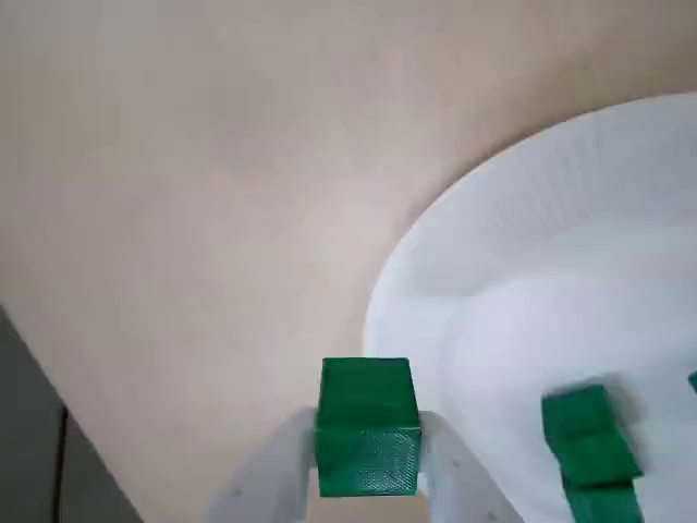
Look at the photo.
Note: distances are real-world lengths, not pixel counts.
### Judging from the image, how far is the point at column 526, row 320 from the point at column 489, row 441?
49 millimeters

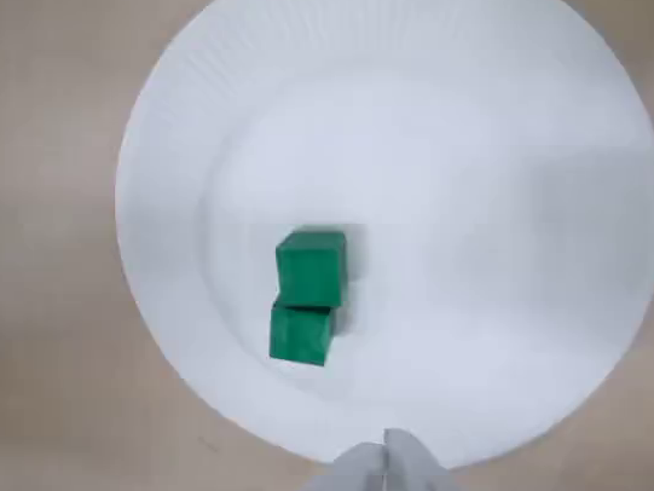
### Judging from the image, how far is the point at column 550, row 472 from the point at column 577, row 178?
107 millimeters

